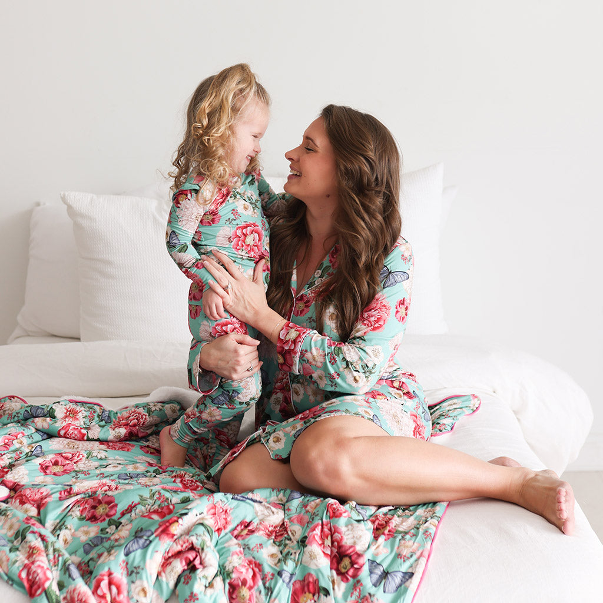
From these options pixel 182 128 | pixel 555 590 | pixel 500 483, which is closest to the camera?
pixel 555 590

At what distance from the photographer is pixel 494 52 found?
2715 mm

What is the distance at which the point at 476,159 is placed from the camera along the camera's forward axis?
9.23 ft

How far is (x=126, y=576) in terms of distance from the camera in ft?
3.42

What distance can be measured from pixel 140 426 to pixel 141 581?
2.29ft

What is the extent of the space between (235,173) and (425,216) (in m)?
1.13

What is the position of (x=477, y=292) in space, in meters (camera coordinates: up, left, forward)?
(0.04, -0.76, 2.88)

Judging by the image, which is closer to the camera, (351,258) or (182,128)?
(351,258)

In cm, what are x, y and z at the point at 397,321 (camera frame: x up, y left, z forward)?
(-5, -22, 154)

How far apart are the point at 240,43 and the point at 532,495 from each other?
213 centimetres

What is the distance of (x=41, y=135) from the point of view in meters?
2.79

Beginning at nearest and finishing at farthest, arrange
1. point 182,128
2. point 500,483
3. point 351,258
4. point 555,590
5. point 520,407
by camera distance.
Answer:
point 555,590 → point 500,483 → point 351,258 → point 520,407 → point 182,128

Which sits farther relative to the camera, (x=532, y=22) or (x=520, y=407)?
(x=532, y=22)

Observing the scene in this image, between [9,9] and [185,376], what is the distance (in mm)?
1760

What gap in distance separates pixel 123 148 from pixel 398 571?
7.33ft

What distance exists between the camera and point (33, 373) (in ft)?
6.61

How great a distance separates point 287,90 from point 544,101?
107 cm

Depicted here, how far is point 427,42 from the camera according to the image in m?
2.71

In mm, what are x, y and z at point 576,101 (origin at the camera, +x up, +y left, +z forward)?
(825, -1136, 2746)

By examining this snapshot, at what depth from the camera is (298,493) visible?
1310mm

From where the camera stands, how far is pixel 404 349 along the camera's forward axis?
2.16m

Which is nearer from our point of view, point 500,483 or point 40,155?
point 500,483

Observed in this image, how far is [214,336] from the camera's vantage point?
1.58 m
